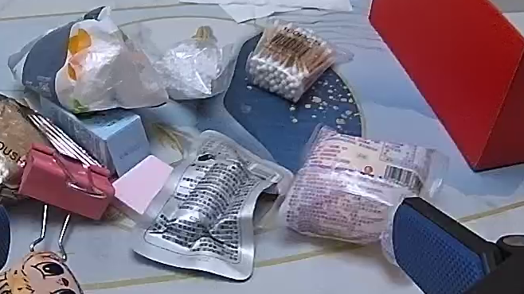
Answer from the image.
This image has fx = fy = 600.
[request] which direction does the pink patterned pack @ (347, 188) need to be dragged to reach the pink binder clip @ (67, 181), right or left?
[reply] left
[request] Image question: is the silver pouch @ (209, 203) up or down from the open red box @ (518, 73)?
[reply] down
[request] left or right: which way does the open red box @ (518, 73) go to reach the silver pouch @ (209, 203)?
[reply] left
